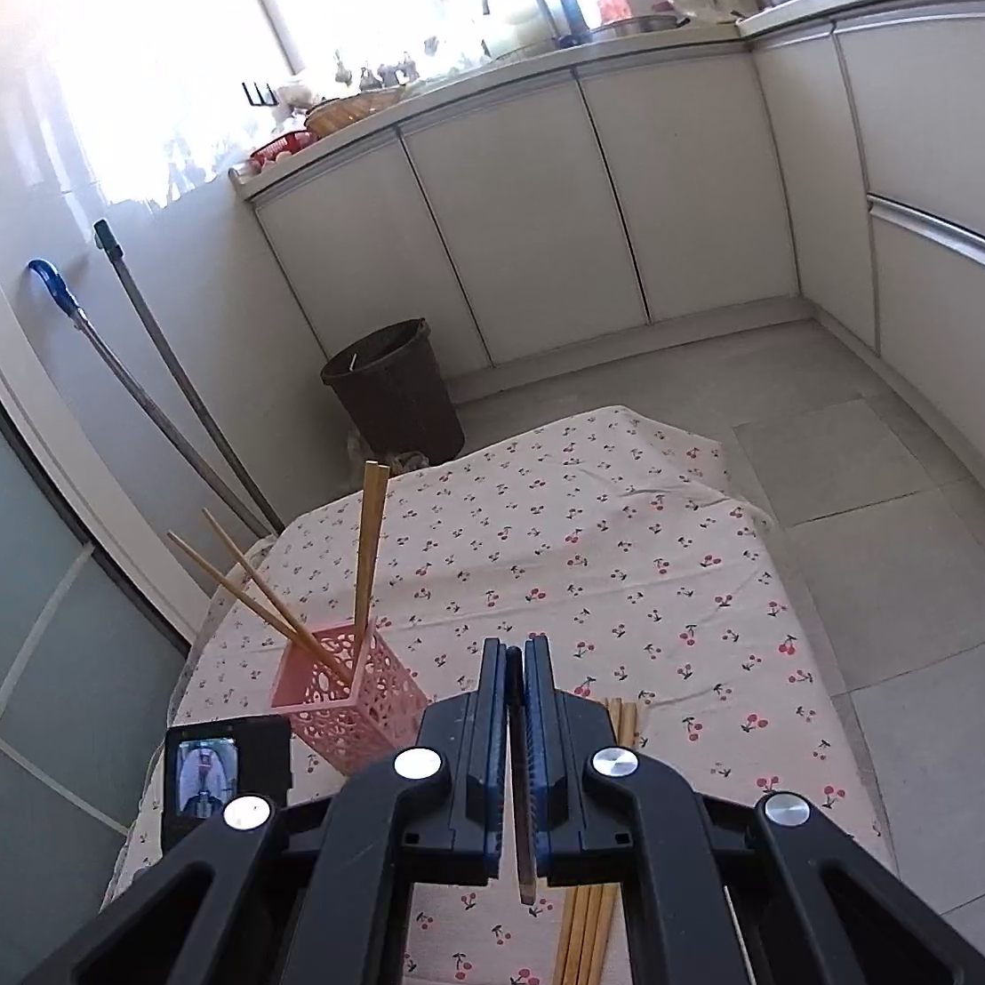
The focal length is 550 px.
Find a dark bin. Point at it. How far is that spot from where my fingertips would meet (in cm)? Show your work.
Where the fingertips would meet: at (520, 673), depth ≈ 12.9 cm
Dark bin: at (393, 389), depth ≈ 108.0 cm
Forward = object depth − fingertip depth = 108.0 − 12.9 = 95.1 cm
Right of the fingertips ≈ -25.2 cm
Down from the fingertips ≈ -30.8 cm
Straight-line distance = √(forward² + right² + down²) = √(95.1² + (-25.2)² + (-30.8)²) = 103.1 cm
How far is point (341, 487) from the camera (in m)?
1.269
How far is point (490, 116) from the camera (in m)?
0.934
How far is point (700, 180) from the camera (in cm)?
100.2
